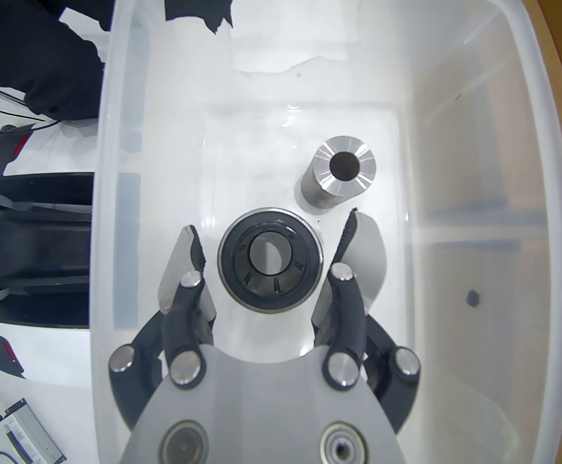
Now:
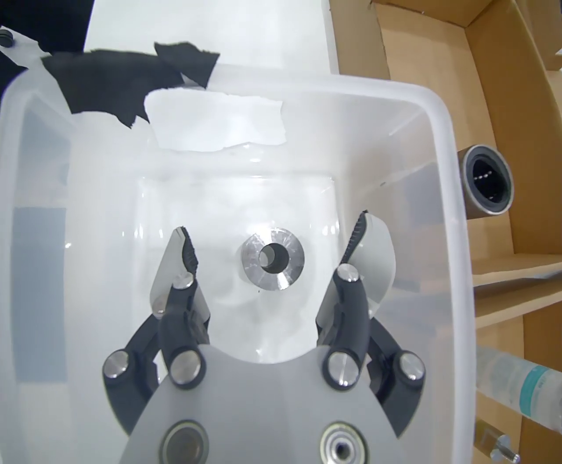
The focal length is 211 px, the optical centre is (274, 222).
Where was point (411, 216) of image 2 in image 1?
[492, 118]
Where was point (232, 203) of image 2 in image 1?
[292, 135]
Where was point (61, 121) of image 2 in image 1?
[157, 25]
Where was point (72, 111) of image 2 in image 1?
[166, 18]
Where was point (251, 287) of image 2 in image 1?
[311, 215]
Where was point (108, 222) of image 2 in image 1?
[180, 149]
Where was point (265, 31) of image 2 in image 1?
out of view
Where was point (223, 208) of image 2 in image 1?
[284, 140]
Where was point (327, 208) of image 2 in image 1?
[388, 143]
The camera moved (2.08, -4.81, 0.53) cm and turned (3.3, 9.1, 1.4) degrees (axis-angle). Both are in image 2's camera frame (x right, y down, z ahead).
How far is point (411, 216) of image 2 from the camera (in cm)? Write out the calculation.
In image 1: (492, 118)
Lens distortion: too large to triangulate
Depth by eye: about 11.6 cm
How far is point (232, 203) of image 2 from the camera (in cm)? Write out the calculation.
In image 1: (292, 135)
Lens distortion: small
Without the rotation = (292, 135) rotated by (-3.3, -9.1, -1.4) degrees = (256, 149)
Shift in y = 149 - 203 = -54 px
Pixels from centre = 149 - 222 = -73 px
Depth = (focal length * move down - pixels from centre * move ahead) / shift = (211 * (-4.81) - (-73) * 0.53) / (-54) = (-1014.91 - (-38.69)) / (-54) = -976.22 / (-54) = 18.1 cm
